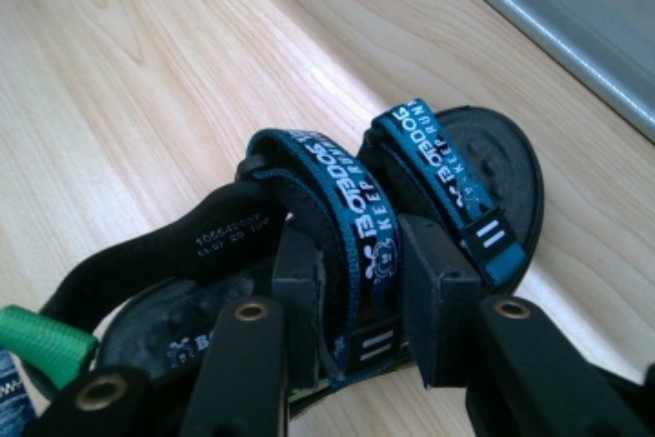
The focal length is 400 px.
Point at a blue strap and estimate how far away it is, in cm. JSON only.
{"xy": [423, 150], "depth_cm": 10.8}
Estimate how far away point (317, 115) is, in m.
0.203
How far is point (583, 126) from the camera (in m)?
0.192
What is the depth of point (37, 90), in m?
0.220
